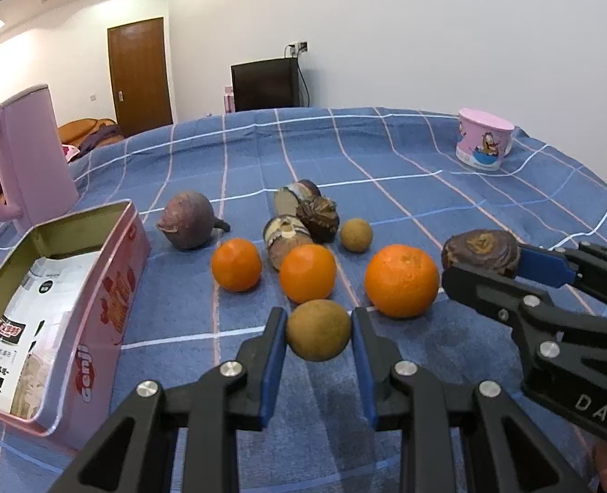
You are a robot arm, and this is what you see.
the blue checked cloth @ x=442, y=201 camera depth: 28cm.
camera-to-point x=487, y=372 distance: 12cm.
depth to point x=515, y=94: 70cm.
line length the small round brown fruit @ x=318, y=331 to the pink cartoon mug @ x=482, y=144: 42cm.
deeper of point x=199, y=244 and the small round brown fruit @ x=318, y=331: Point x=199, y=244.
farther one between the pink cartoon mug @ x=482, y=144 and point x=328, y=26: Point x=328, y=26.
